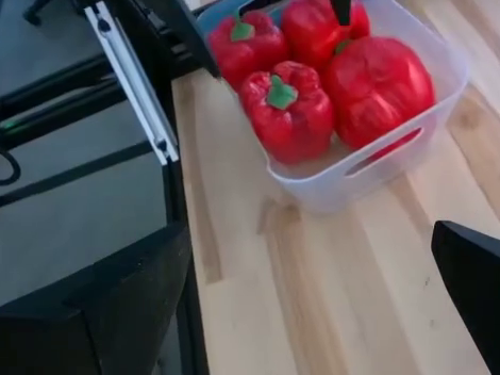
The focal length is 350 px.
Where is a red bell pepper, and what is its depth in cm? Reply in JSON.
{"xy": [378, 82], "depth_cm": 23.3}
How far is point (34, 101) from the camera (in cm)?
43.4
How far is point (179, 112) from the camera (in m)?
0.38
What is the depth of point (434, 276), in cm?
23.9
